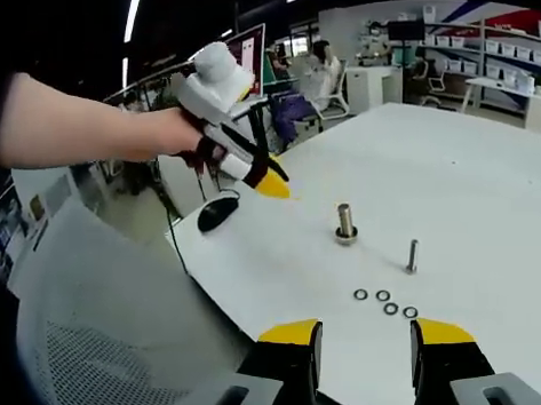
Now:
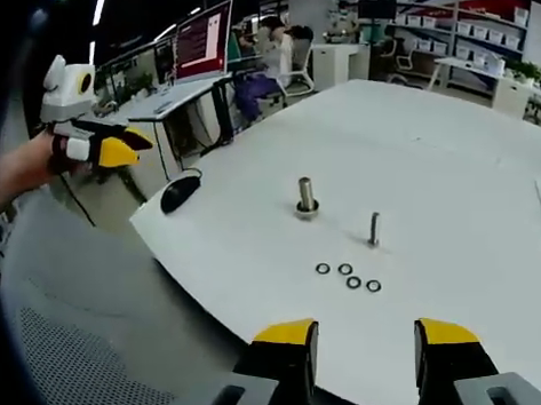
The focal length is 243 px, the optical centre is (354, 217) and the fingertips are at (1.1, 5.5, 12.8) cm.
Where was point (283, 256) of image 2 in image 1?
[321, 281]
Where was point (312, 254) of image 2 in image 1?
[350, 280]
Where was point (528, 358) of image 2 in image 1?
out of view
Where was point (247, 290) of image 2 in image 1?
[284, 313]
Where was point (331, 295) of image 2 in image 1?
[367, 321]
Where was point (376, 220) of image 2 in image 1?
[415, 247]
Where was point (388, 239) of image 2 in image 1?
[424, 264]
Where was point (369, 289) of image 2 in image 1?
[406, 315]
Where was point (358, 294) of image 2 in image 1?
[395, 320]
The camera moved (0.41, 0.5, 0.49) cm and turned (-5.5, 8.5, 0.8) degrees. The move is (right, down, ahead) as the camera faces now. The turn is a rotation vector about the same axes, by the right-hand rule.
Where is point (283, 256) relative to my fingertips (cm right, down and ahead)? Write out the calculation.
Same point in image 1: (321, 281)
Lens distortion: small
With the camera's turn undone = (321, 281) rotated by (5.5, -8.5, -0.8) degrees = (285, 259)
Shift in y = 259 − 256 = 3 px, too small to triangulate
Depth ≈ 32.9 cm
Right of the camera ≈ -10.1 cm
Down from the camera ≈ 5.5 cm
Offset = (right, down, depth) − fingertips = (-10.1, 5.5, 32.9) − (1.1, 5.5, 12.8) = (-11.2, 0.0, 20.1) cm
If I closed now, would that point be between the fingertips? no
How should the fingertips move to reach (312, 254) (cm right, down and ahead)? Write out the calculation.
Same point in image 1: (350, 280)
Lens distortion: small
With the camera's turn undone = (350, 280) rotated by (5.5, -8.5, -0.8) degrees = (315, 257)
Shift in x = 315 − 312 = 3 px, too small to triangulate
Depth ≈ 33.3 cm
Right of the camera = (x − centre x) × depth / focal length = (312 − 354) × 33.3 / 243 = -5.8 cm
Down from the camera = (y − centre y) × depth / focal length = (254 − 217) × 33.3 / 243 = 5.1 cm
Offset = (right, down, depth) − fingertips = (-5.8, 5.1, 33.3) − (1.1, 5.5, 12.8) = (-6.9, -0.4, 20.5) cm
If I closed now, would that point be between the fingertips? no
